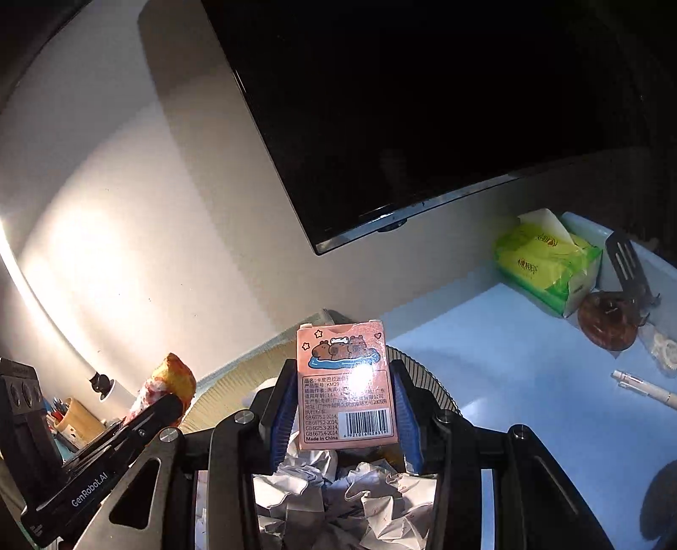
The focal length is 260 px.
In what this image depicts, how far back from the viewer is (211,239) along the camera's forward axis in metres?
0.258

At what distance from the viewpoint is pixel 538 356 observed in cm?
20.9

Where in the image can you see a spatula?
(626, 267)

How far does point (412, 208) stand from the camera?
179mm

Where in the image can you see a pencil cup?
(76, 419)

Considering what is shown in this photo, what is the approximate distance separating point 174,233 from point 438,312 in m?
0.335

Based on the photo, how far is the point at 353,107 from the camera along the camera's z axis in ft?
0.441

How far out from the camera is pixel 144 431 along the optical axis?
0.113 metres

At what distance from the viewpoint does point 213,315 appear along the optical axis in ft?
0.996

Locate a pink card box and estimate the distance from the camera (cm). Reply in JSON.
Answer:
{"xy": [345, 389], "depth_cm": 10.7}

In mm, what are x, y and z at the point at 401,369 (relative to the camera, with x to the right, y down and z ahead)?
(26, 30, 108)

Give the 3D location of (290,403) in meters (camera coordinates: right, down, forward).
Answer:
(-0.020, 0.040, 0.095)

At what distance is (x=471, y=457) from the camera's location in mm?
54

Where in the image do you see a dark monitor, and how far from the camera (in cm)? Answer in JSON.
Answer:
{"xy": [423, 106], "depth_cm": 13.9}

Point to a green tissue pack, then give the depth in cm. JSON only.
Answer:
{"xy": [546, 258], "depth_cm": 23.1}

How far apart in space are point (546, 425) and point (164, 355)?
1.538 feet

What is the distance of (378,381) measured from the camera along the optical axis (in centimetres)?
10.9

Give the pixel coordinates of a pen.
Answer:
(643, 389)

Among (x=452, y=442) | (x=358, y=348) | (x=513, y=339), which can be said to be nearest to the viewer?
(x=452, y=442)

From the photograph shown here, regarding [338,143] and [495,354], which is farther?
[495,354]

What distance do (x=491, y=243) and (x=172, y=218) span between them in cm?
42.3

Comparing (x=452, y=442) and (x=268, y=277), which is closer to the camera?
(x=452, y=442)

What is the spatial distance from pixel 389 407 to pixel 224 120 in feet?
0.923
